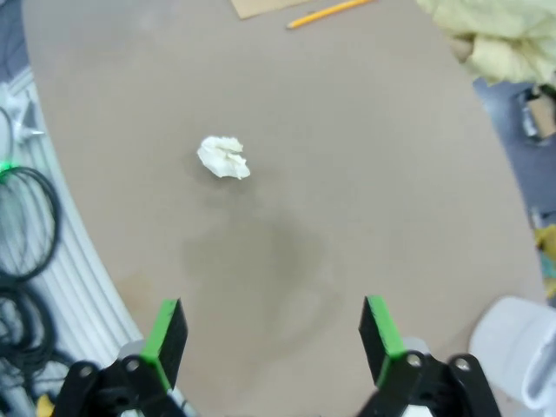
Can you tell if the point at (168, 145) is more than 50 cm away from the camera? Answer yes or no.
=> no
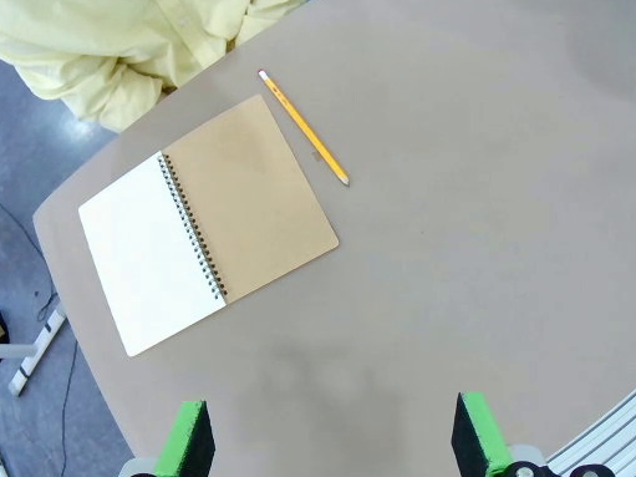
Can you tell if the point at (276, 160) is more than 20 cm away from the camera? Answer yes or no.
=> yes
